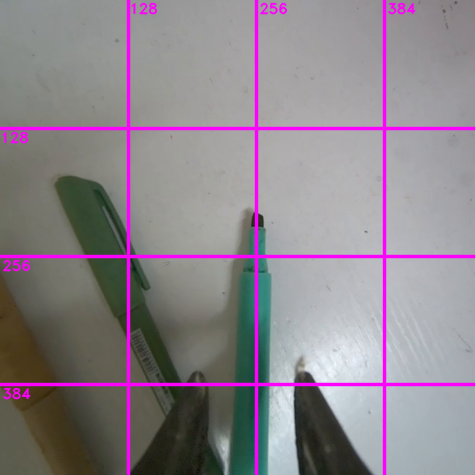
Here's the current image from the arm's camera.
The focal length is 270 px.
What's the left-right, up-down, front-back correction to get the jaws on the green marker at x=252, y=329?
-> Left: 0 cm, up: 0 cm and forward: 2 cm
